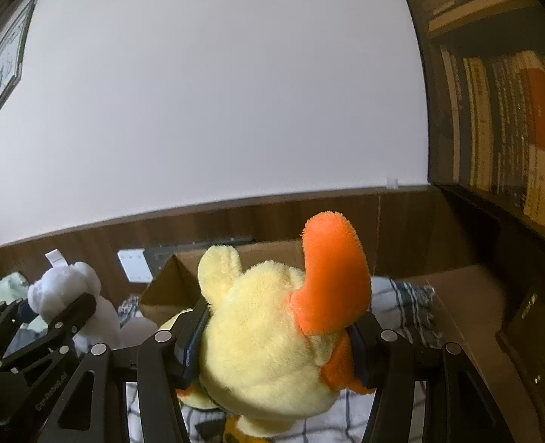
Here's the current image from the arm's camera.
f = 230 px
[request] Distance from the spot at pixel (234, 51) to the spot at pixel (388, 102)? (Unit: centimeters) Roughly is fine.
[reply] Roughly 31cm
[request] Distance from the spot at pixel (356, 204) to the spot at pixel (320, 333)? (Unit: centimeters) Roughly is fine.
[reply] Roughly 37cm
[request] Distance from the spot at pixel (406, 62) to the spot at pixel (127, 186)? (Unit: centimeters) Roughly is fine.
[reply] Roughly 66cm
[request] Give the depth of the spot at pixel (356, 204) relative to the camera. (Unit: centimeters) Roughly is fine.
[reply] Roughly 41cm
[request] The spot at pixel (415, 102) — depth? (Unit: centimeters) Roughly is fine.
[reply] Roughly 36cm
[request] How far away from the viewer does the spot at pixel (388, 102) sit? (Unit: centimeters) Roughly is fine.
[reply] Roughly 37cm
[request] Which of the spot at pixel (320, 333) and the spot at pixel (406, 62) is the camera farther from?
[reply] The spot at pixel (406, 62)
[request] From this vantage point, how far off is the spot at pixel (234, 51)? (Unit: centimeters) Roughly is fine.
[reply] Roughly 35cm
